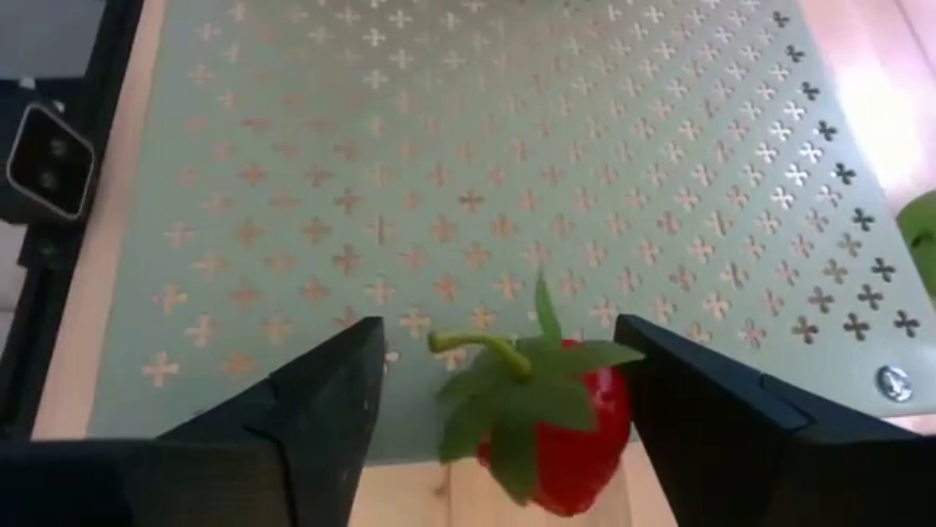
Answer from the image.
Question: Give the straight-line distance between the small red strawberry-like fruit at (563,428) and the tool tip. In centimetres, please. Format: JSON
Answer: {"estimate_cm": 2.9}

